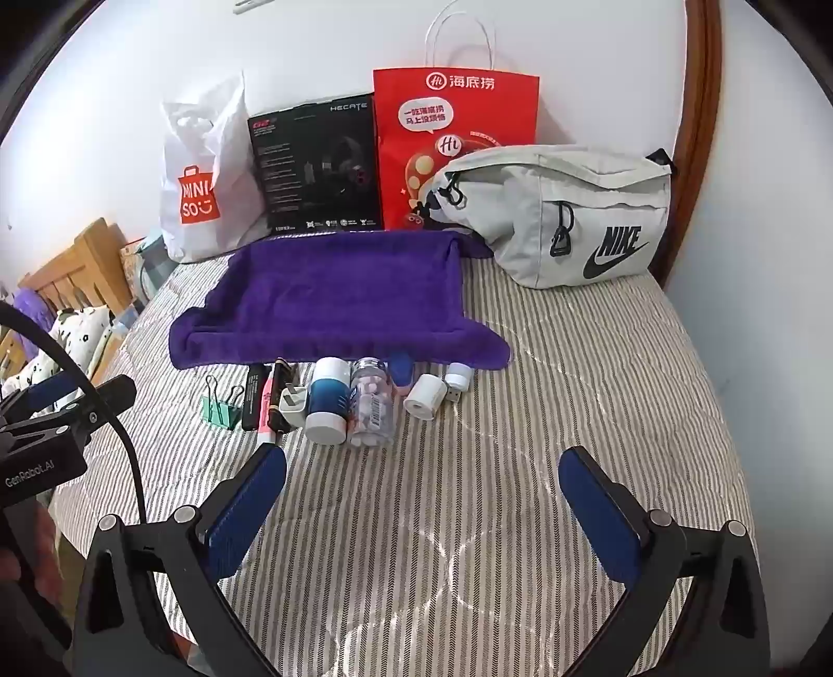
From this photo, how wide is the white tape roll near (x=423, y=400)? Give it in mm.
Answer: 27 millimetres
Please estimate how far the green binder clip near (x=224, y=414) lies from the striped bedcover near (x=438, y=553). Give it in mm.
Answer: 240 millimetres
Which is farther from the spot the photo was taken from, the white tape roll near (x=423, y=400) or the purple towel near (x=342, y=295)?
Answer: the purple towel
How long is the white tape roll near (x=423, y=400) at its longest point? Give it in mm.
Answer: 40 millimetres
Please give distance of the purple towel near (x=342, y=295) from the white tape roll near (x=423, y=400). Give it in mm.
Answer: 198 millimetres
